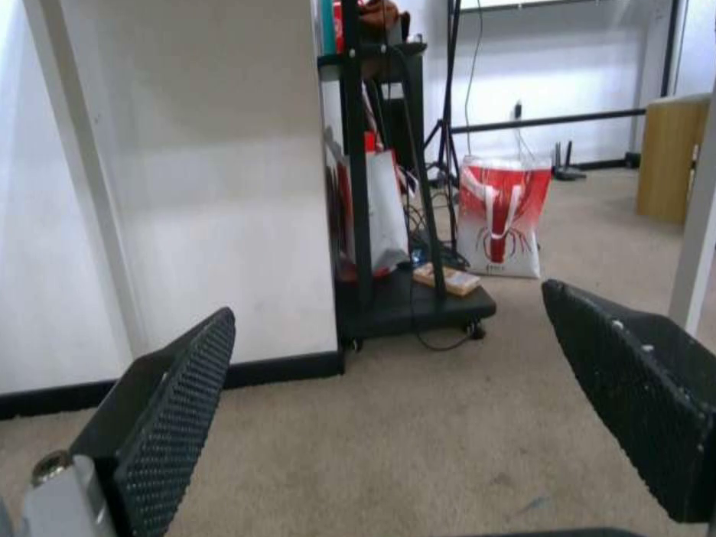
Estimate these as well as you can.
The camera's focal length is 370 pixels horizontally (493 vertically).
Is it the point at <506, 340> or the point at <156, 40> that's closer to the camera?

the point at <156, 40>

Find the depth of the black cart @ <401, 302>. Measure in mm. No need to be exact.

approx. 1033 mm

Need depth of the point at <265, 477> from the camera. Measure in mm. No need to be exact.

approx. 674 mm

Looking at this photo, what's the depth of the point at <584, 248> (mm)? No need to be exact.

approx. 1527 mm

Distance between the black cart @ <401, 302> and the point at <584, 248> please
Measure in mm. No need to be exact.

approx. 955 mm

How far away from the viewer does the point at <386, 463> sit (mm)? No need to be exact.

approx. 674 mm

